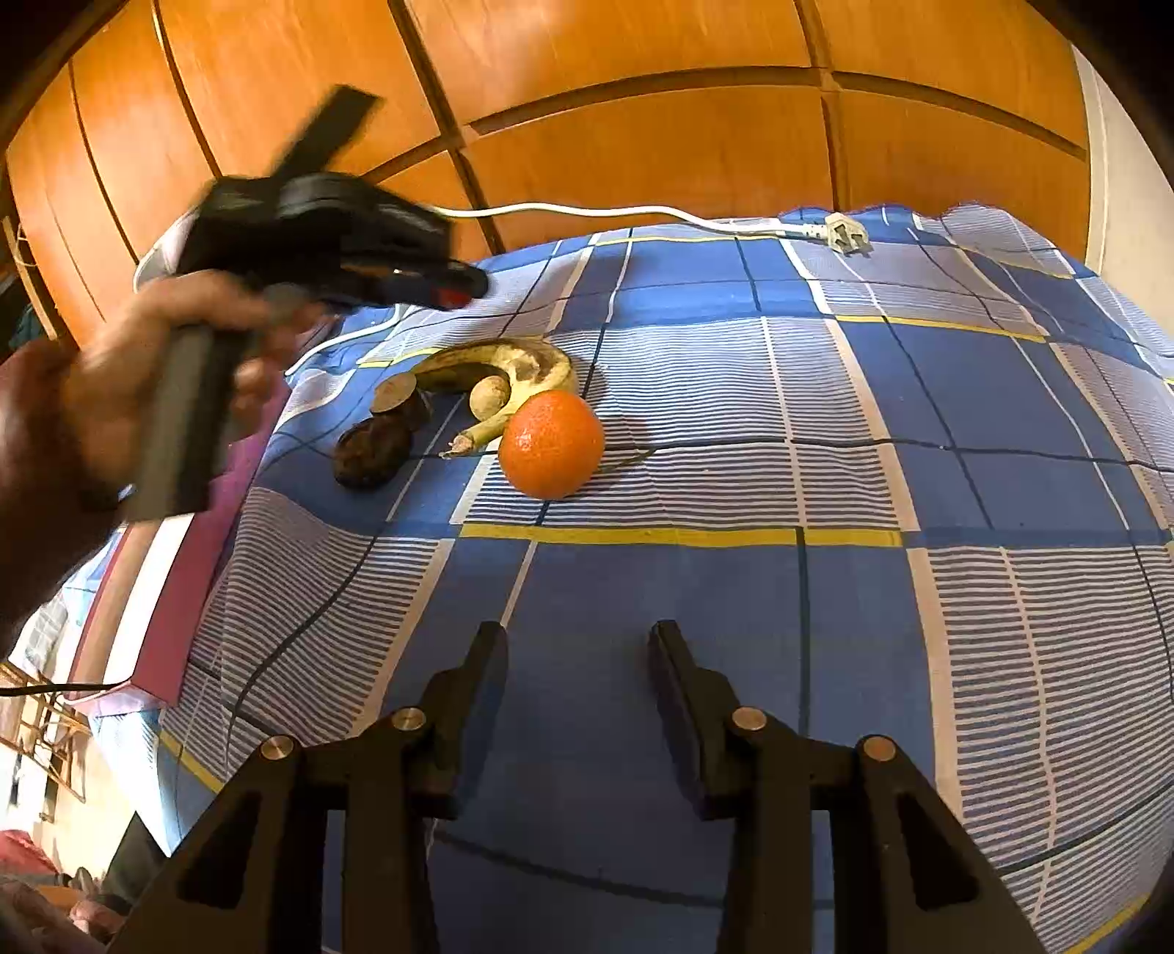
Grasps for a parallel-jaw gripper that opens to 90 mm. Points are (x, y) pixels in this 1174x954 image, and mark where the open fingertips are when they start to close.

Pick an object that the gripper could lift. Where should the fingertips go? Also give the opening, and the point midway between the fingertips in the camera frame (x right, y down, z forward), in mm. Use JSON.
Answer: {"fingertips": [[496, 504], [624, 442]], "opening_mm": 55, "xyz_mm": [-6, -15, 171]}

